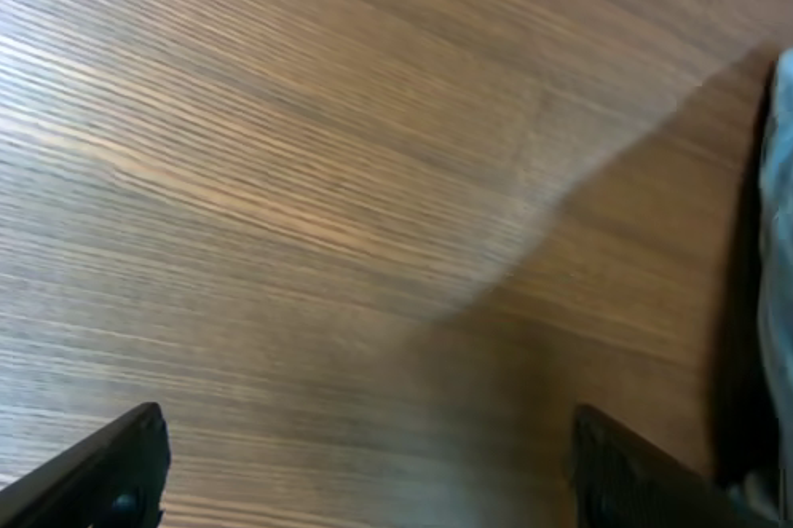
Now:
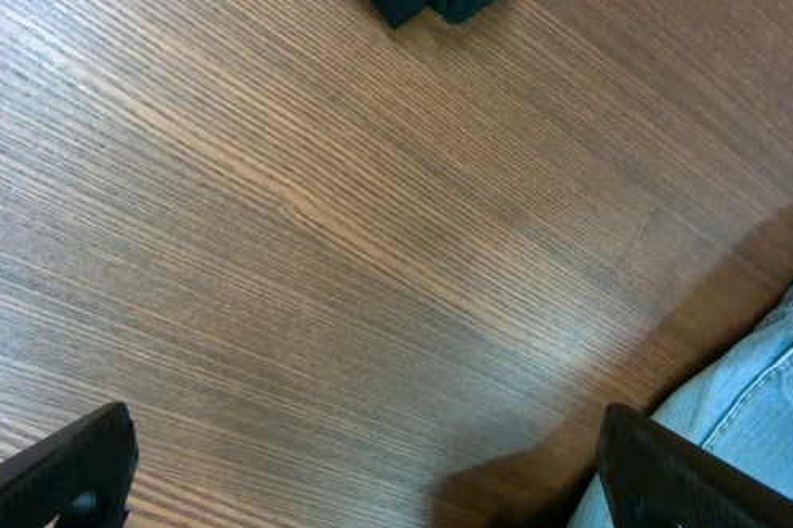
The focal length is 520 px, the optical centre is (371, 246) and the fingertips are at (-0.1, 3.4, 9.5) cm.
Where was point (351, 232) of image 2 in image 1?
[186, 182]
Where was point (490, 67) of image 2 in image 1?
out of view
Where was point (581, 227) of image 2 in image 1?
[459, 128]
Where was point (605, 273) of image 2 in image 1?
[499, 174]
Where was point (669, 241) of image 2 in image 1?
[568, 126]
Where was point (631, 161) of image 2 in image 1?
[501, 43]
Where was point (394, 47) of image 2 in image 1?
out of view
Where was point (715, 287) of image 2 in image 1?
[635, 168]
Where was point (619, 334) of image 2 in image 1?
[532, 238]
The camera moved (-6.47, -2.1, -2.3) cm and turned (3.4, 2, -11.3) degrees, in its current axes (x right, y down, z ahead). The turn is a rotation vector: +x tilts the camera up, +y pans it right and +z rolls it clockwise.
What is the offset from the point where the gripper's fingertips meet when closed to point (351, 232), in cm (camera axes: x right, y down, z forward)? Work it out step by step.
In image 1: (186, 182)
Lens distortion: small
Without the rotation = (186, 182) rotated by (-3.4, -2, 11.3) degrees = (180, 175)
Parallax in x = 180 − 351 = -171 px
Pixels from centre = 180 − 371 = -191 px
Depth = (focal length × move right − pixels from centre × move ahead) ÷ parallax = (520 × (-6.47) − (-191) × (-2.3)) ÷ (-171) = (-3364.4 − 439.3) ÷ (-171) = -3803.7 ÷ (-171) = 22.2 cm
Right of the camera = (x − centre x) × depth ÷ focal length = (351 − 371) × 22.2 ÷ 520 = -0.9 cm
Down from the camera = (y − centre y) × depth ÷ focal length = (232 − 246) × 22.2 ÷ 520 = -0.6 cm
Offset = (right, down, depth) − fingertips = (-0.9, -0.6, 22.2) − (-0.1, 3.4, 9.5) = (-0.8, -4.0, 12.7) cm
Between the fingers? no
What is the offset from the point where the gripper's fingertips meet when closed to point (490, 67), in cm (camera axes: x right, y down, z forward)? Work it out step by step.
In image 1: out of view, so can't triangulate
Depth by eye ≈ 22.7 cm
Right of the camera = (x − centre x) × depth ÷ focal length = (490 − 371) × 22.7 ÷ 520 = 5.2 cm
Down from the camera = (y − centre y) × depth ÷ focal length = (67 − 246) × 22.7 ÷ 520 = -7.8 cm
Offset = (right, down, depth) − fingertips = (5.2, -7.8, 22.7) − (-0.1, 3.4, 9.5) = (5.3, -11.2, 13.2) cm
Between the fingers? no
